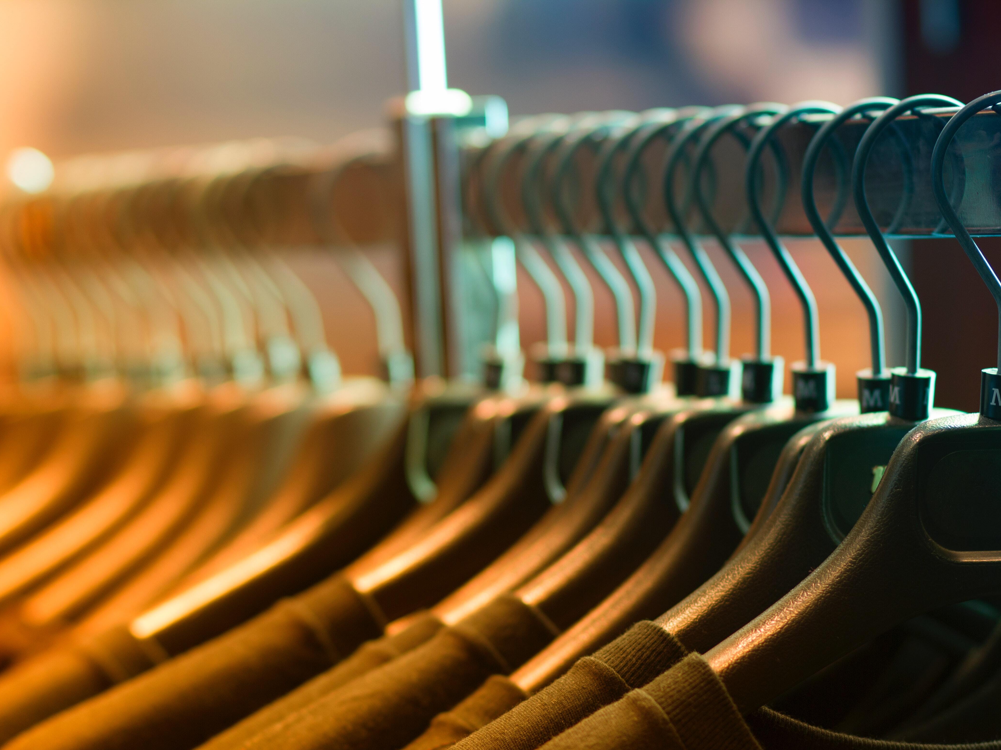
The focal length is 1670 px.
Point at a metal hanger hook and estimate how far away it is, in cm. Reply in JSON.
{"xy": [879, 234], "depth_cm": 44.4}
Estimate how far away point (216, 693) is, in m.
0.505
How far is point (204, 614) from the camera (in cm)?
56.9
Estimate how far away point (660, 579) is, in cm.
45.8
